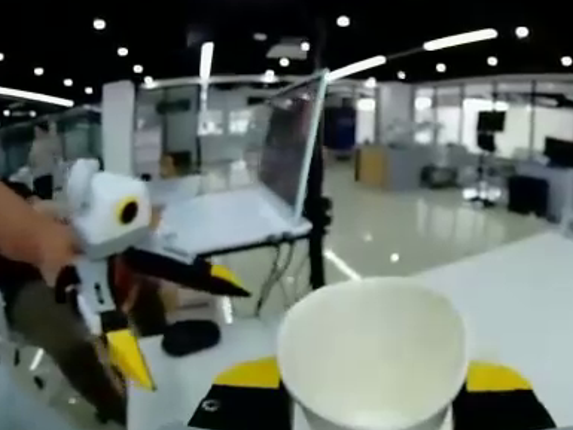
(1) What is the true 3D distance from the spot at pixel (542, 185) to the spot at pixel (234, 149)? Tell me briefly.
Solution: It's about 5.23 m.
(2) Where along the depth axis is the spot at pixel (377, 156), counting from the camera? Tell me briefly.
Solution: I'd estimate 5.02 m.
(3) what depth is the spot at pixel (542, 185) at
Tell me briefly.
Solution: Maybe 3.04 m.
